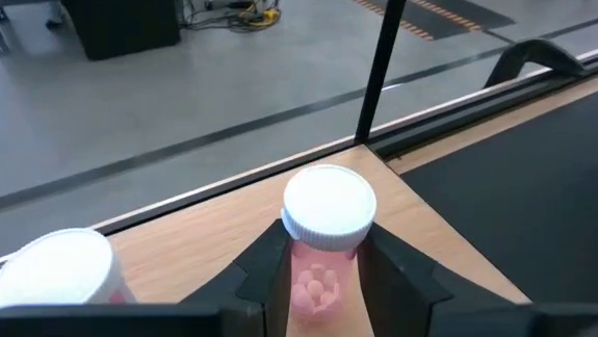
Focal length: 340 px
Could you estimate how far point (211, 270) is from the camera (inches)? A rough figure will do.
about 6 inches
Could you estimate how far point (278, 120) is from the camera (inches)? A rough figure will do.
about 67 inches
Could you estimate how far point (548, 85) is from the camera (inches)? A rough figure will do.
about 14 inches
Could you estimate how far point (215, 24) is from the camera (inches)? A rough figure will do.
about 99 inches
Could you estimate how far point (104, 302) is from the camera (inches)? A rough figure will do.
about 3 inches
I need the actual distance from point (278, 120) to point (548, 85), not the on-screen one. Use inches. A rough figure will do.
about 56 inches
